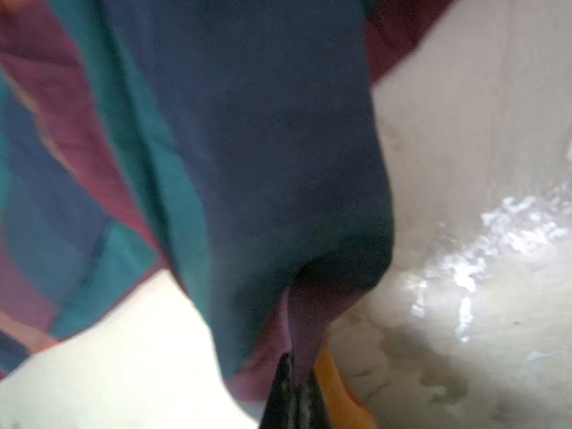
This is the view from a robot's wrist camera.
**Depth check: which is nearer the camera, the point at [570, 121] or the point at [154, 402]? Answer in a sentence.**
Out of the point at [570, 121] and the point at [154, 402], closest to the camera is the point at [570, 121].

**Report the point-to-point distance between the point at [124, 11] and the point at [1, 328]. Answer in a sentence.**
A straight line from the point at [124, 11] to the point at [1, 328] would be 27.4 cm long.

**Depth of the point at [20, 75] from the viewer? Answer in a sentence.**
In this image, the depth of the point at [20, 75] is roughly 13.0 cm.

